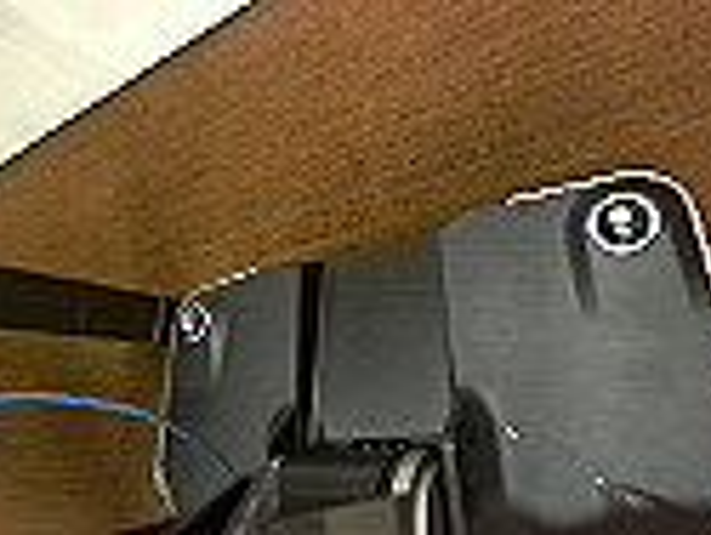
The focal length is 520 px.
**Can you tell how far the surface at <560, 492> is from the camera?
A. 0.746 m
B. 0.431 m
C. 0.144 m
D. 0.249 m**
B

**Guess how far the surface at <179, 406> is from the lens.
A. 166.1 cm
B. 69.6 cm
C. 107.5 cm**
B

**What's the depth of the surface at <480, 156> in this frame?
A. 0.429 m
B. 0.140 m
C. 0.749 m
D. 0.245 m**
C

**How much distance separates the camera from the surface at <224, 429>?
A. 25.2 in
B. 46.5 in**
A

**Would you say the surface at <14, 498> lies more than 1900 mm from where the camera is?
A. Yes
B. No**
B

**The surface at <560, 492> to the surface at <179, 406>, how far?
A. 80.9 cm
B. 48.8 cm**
B

